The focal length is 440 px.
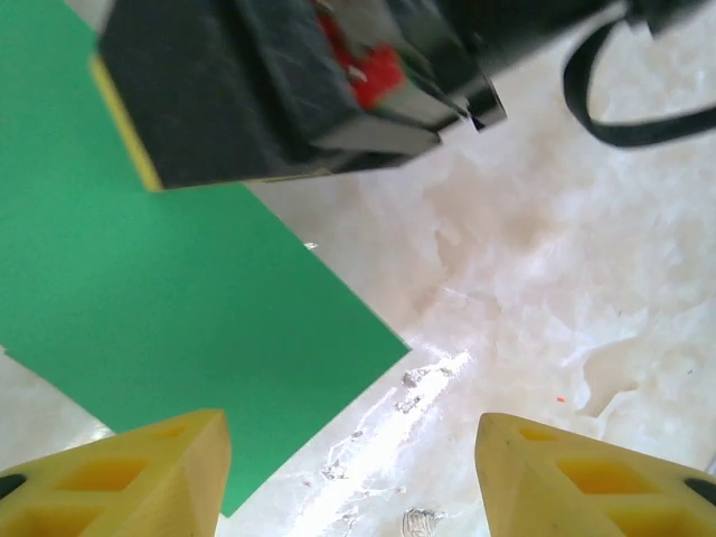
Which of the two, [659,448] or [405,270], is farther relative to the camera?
[659,448]

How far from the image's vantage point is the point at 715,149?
0.776 ft

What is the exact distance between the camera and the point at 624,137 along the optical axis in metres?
0.103

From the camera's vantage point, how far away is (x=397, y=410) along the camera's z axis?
0.573 feet

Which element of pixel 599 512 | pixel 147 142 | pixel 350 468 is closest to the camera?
pixel 599 512

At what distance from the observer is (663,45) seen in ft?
0.763

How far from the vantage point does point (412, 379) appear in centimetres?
17.7

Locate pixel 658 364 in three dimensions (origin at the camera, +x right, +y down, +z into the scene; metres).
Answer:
(0.150, 0.045, 0.213)

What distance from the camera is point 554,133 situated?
20.7 centimetres

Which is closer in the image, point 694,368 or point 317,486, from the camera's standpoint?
point 317,486

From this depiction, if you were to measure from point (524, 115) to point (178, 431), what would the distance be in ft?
0.640

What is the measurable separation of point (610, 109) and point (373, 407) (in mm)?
187

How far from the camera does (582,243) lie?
206 millimetres

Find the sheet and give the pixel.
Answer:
(168,302)

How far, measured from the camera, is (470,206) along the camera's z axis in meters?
0.191

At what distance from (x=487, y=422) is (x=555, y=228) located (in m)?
0.142

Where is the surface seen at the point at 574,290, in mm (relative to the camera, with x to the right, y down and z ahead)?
(104, 8, 203)
